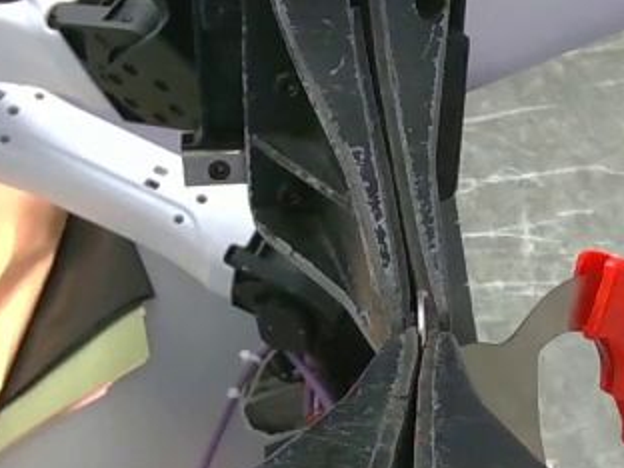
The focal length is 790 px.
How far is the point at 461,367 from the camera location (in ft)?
0.39

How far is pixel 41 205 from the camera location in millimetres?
887

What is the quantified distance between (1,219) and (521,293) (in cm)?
56.6

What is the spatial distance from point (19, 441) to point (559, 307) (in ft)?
2.12

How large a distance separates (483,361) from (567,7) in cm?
60.8

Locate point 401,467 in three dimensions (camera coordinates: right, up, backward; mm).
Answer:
(10, -26, -89)

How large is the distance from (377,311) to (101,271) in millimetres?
693

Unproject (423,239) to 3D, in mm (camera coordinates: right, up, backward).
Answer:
(23, -1, -161)

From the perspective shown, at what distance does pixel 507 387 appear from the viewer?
0.17 metres

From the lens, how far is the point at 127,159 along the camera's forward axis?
0.49 meters

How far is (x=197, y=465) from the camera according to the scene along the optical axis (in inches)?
23.58

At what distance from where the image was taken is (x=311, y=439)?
0.307ft

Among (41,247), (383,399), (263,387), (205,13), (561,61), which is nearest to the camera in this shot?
(383,399)

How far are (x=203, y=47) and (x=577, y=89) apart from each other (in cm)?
51.0

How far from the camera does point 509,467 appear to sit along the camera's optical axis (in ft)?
0.27

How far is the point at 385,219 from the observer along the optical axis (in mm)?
162

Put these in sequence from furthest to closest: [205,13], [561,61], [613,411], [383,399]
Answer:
[561,61] > [613,411] > [205,13] > [383,399]

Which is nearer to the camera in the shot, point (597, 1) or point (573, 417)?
point (573, 417)

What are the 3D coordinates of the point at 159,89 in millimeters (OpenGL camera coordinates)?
(-60, 58, -331)

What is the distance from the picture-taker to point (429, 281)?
0.516ft

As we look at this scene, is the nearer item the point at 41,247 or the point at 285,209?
the point at 285,209

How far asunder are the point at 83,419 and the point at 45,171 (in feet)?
0.95

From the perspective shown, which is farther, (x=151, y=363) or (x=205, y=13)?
(x=151, y=363)
